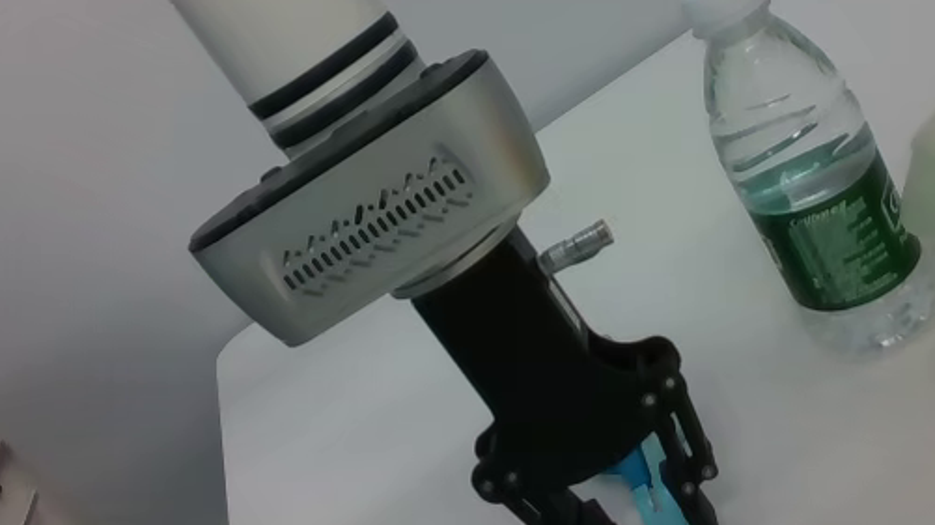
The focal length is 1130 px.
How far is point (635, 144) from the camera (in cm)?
78.3
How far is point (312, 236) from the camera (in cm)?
33.7
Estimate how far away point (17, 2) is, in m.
0.753
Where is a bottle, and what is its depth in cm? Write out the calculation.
Location: (799, 157)
Edges: (735, 188), (867, 122)
Size in pixels = √((867 − 735)² + (188 − 122)²) = 148 px
True size ≈ 5.8 cm
Distance from the camera = focal length × true size / size in pixels = 1130 × 5.8 / 148 = 44.3 cm
